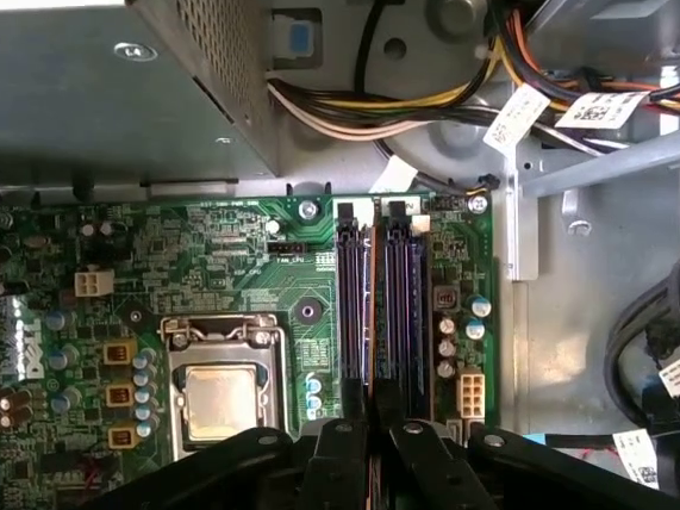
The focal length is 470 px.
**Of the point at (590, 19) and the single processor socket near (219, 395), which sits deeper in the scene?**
single processor socket near (219, 395)

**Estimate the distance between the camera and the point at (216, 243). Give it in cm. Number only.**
20

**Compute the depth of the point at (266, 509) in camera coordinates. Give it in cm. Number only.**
11

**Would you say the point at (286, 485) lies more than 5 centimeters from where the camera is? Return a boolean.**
True

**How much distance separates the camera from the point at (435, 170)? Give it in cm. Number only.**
21

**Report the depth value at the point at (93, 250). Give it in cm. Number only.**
20

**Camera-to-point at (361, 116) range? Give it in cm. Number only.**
20

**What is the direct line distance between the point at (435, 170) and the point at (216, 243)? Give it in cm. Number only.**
10

